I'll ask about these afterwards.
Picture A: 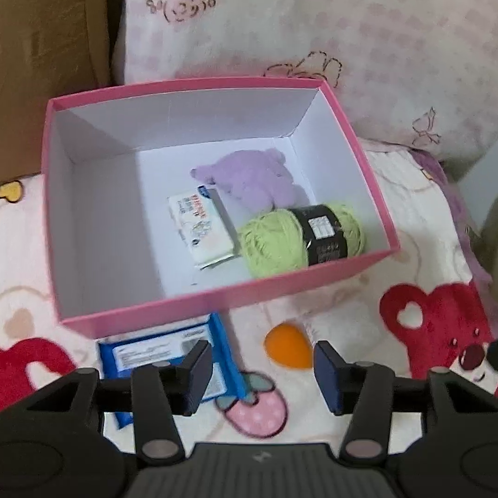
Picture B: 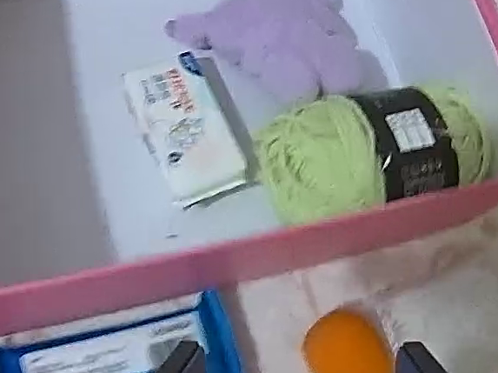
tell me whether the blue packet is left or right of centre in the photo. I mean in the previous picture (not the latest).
left

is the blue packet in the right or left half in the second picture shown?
left

